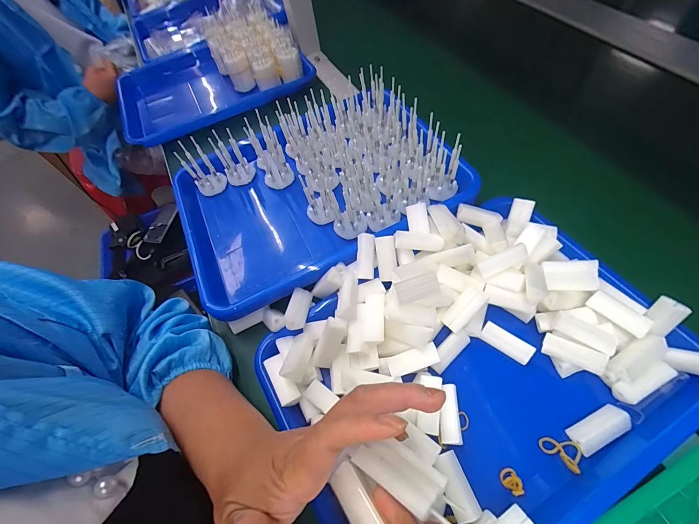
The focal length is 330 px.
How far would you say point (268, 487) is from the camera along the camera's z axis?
0.168 metres

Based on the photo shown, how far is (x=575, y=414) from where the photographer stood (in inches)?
10.77

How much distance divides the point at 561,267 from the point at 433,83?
1.251 meters

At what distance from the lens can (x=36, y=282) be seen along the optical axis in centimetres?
25.0

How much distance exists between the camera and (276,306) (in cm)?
34.3

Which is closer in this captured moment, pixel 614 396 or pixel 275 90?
pixel 614 396

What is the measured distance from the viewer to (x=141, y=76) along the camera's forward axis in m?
0.629

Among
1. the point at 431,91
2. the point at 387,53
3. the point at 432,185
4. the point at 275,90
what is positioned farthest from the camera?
the point at 431,91

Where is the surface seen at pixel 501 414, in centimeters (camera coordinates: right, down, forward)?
(13.3, 13.4, 28.5)

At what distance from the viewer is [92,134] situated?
781 mm

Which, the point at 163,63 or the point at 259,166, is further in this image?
the point at 163,63

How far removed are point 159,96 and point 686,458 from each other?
0.844 metres

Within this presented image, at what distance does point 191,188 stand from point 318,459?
38.6 centimetres

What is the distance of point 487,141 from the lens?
1409 millimetres

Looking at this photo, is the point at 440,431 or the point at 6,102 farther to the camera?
the point at 6,102

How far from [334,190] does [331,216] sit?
4.7 cm

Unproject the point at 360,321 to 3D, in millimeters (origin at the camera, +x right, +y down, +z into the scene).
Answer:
(10, 55, 300)

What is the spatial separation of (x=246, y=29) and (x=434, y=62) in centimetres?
94.2

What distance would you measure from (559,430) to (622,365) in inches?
2.88

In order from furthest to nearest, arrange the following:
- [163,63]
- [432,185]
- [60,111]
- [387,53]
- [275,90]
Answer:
[387,53]
[60,111]
[163,63]
[275,90]
[432,185]

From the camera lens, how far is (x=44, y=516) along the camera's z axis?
146 mm

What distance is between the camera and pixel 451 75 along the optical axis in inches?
49.41

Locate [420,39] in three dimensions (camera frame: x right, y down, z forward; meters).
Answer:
(0.254, -0.799, 1.167)
